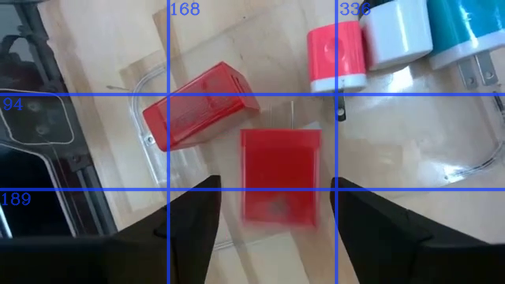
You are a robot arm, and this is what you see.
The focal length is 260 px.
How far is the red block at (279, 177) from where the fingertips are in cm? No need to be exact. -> 3 cm
